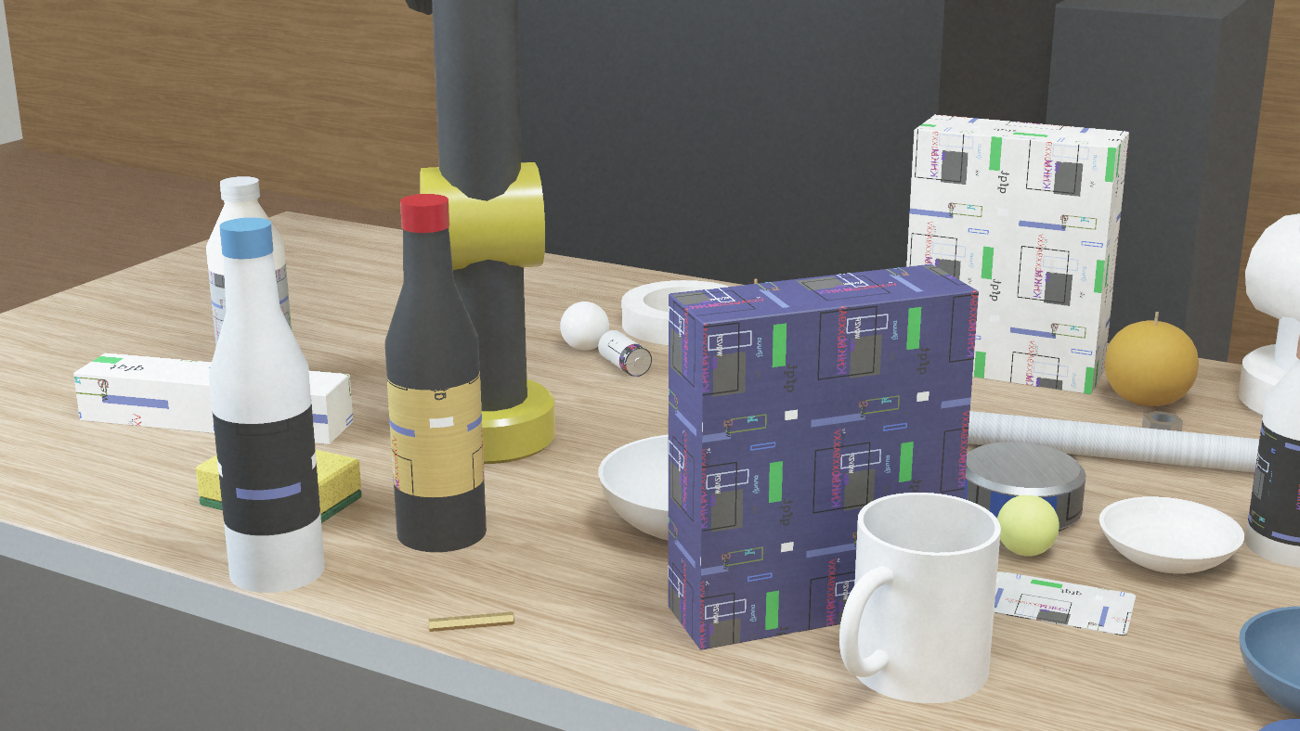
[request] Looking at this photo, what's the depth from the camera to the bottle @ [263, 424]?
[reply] Roughly 0.987 metres from the viewpoint.
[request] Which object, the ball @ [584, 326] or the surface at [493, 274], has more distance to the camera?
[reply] The farther one is the ball @ [584, 326].
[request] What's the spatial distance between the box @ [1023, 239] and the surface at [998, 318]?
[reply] It comes to 0.071 metres.
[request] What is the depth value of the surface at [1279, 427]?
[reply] Approximately 1.037 metres.
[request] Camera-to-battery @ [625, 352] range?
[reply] Estimated at 1.368 metres.
